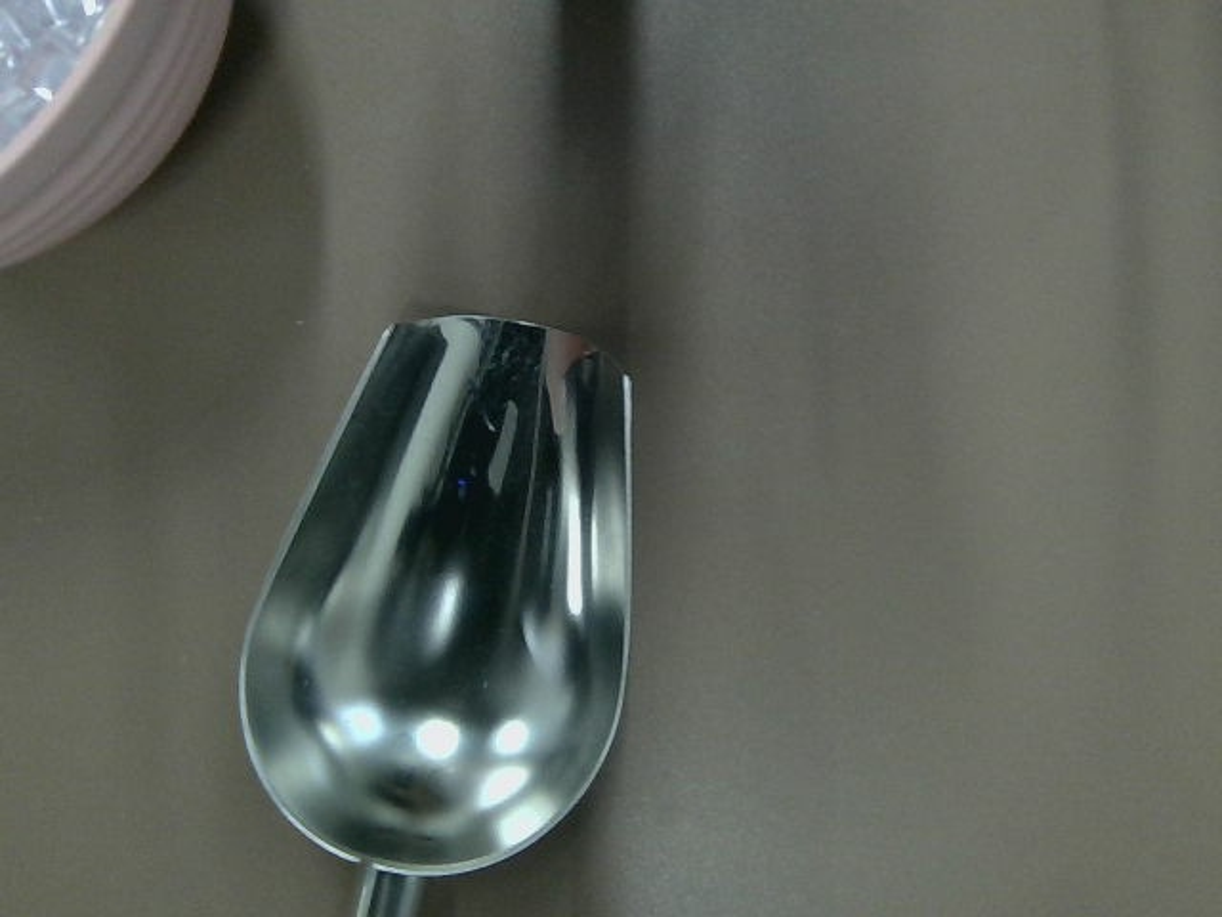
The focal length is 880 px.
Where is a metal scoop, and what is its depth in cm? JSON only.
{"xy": [434, 654], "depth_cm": 23.2}
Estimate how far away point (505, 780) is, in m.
0.229
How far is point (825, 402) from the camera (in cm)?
26.3
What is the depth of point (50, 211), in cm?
20.0
